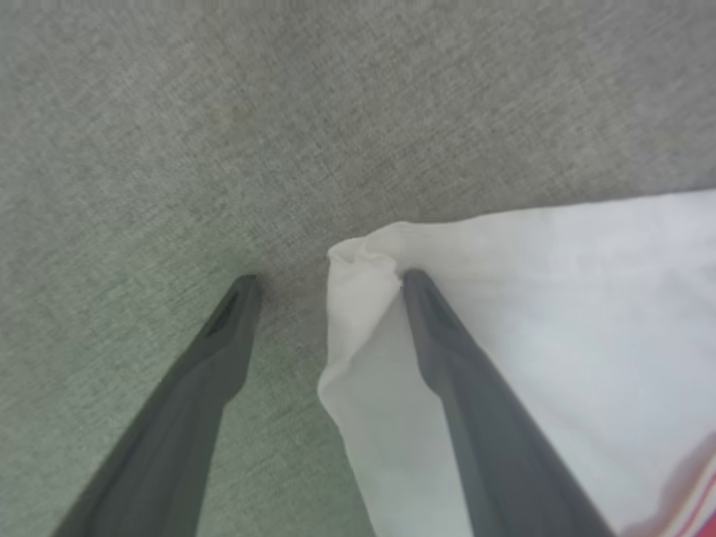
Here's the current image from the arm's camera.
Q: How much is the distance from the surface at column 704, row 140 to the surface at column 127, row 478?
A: Best guess: 137 mm.
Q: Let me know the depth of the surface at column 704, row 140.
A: Its depth is about 84 mm.
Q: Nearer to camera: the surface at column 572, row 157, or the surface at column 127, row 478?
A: The surface at column 127, row 478 is in front.
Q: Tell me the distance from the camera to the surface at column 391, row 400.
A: 103 mm, roughly.
